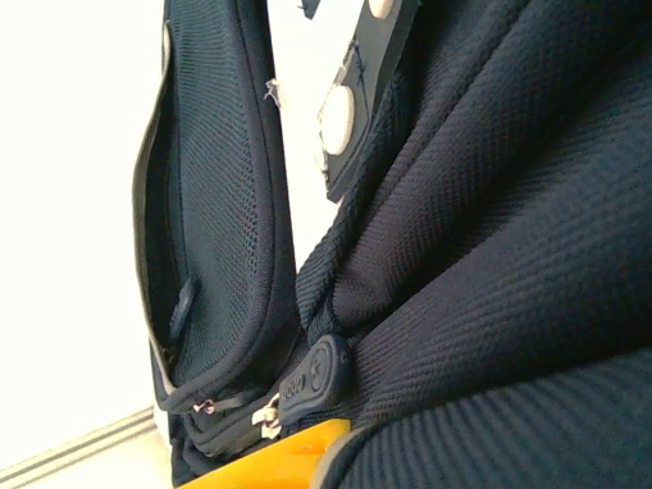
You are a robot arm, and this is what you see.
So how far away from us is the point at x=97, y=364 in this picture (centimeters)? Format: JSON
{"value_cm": 73.4}
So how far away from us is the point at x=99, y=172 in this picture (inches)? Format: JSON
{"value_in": 20.4}
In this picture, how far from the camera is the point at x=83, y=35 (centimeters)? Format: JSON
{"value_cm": 42.4}
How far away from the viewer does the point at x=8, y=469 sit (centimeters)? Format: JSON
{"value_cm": 78.6}
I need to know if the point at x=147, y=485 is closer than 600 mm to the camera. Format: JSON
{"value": false}
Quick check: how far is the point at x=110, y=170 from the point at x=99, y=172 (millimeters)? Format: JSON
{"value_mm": 11}
